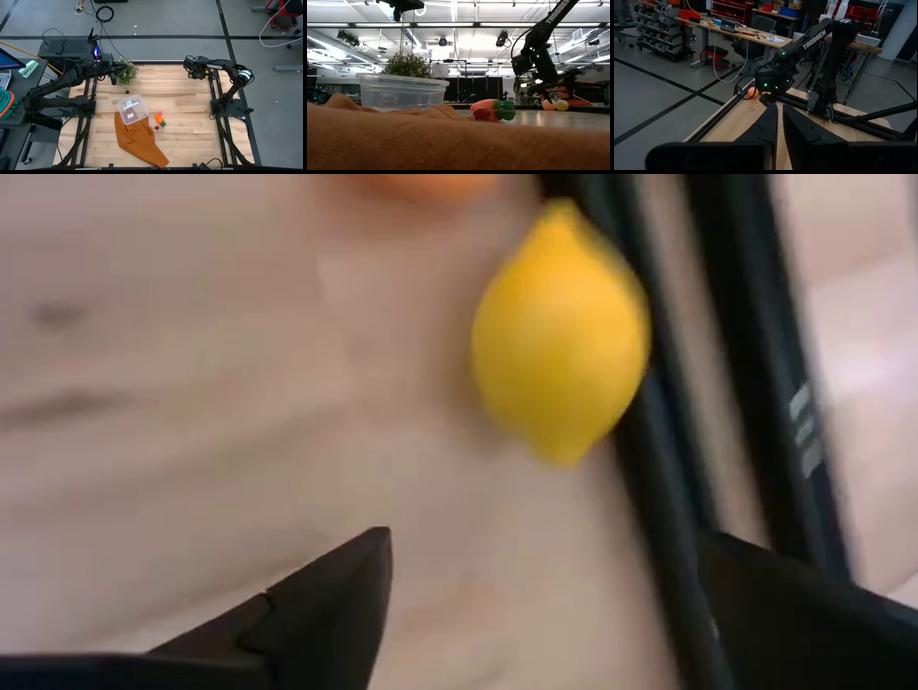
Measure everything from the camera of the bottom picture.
1. Aligning with the yellow lemon at (561, 330). Lateral correction? Vertical correction? [meters] A rough figure will do.
right 0.01 meters and up 0.04 meters
